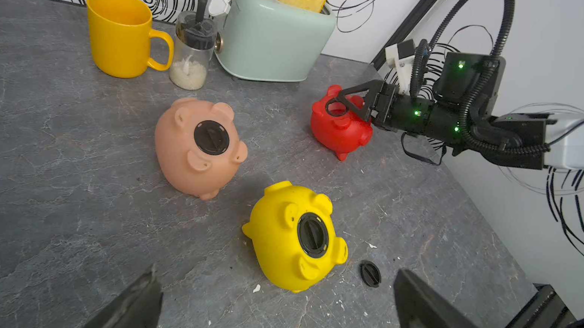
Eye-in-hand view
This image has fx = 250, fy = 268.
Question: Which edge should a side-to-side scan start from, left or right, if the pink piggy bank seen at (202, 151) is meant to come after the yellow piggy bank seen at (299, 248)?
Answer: right

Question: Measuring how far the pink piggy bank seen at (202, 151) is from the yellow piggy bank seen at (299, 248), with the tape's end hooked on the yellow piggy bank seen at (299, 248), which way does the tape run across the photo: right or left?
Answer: left

